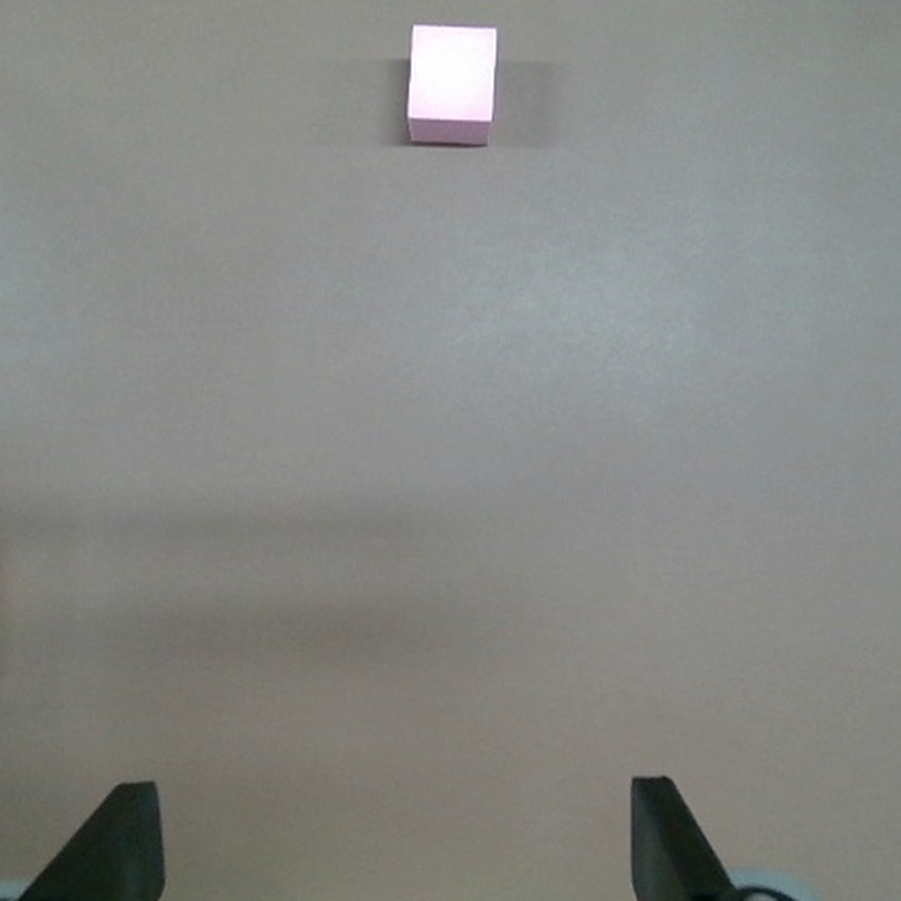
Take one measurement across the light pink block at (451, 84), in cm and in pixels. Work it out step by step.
Real span ≈ 5.7 cm
Opposite edges: (411, 82), (493, 87)
Span in the image = √((493 − 411)² + (87 − 82)²) = 82 px
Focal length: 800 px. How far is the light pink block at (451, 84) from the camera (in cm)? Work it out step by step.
Depth = focal length × real span ÷ span in the image = 800 × 5.7 ÷ 82 = 55.6 cm
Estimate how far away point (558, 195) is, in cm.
61.9
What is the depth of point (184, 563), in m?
0.67
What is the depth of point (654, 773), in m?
0.69
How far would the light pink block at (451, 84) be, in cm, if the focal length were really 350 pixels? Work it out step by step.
Depth = focal length × real span ÷ span in the image = 350 × 5.7 ÷ 82 = 24.3 cm
